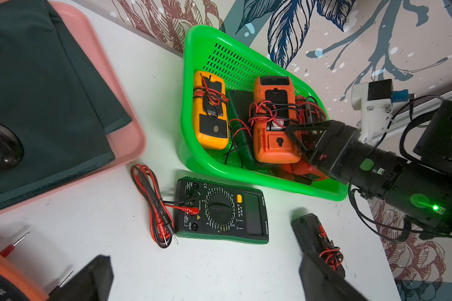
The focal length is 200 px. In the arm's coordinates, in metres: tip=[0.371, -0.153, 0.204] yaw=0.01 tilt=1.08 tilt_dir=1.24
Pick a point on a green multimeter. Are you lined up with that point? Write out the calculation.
Green multimeter: pixel (231, 217)
Spot straight below the gripper: (122, 266)
Error right in the picture ≈ 0.143 m
Error up in the picture ≈ 0.062 m
Picture right, in the arm's axes = (cos(yaw), sin(yaw)) = (cos(0.01), sin(0.01)) = (1.000, 0.010)
Picture up, in the arm's axes = (-sin(yaw), cos(yaw)) = (-0.010, 1.000)
Move = error right * picture right + error up * picture up = 0.143 * (1.000, 0.010) + 0.062 * (-0.010, 1.000) = (0.142, 0.063) m
Target = tip + move = (0.371, -0.153) + (0.142, 0.063) = (0.513, -0.090) m
Length of the move = sqrt(0.142^2 + 0.063^2) = 0.155 m
Lined up (within 0.02 m)? 0.155 >= 0.02, so no
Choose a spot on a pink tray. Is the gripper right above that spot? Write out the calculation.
Pink tray: pixel (126, 140)
Spot straight below the gripper: (122, 266)
Error right in the picture ≈ -0.025 m
Error up in the picture ≈ 0.153 m
Picture right, in the arm's axes = (cos(yaw), sin(yaw)) = (cos(0.01), sin(0.01)) = (1.000, 0.010)
Picture up, in the arm's axes = (-sin(yaw), cos(yaw)) = (-0.010, 1.000)
Move = error right * picture right + error up * picture up = -0.025 * (1.000, 0.010) + 0.153 * (-0.010, 1.000) = (-0.027, 0.153) m
Target = tip + move = (0.371, -0.153) + (-0.027, 0.153) = (0.344, 0.000) m
Length of the move = sqrt((-0.027)^2 + 0.153^2) = 0.155 m
Lined up (within 0.02 m)? 0.155 >= 0.02, so no
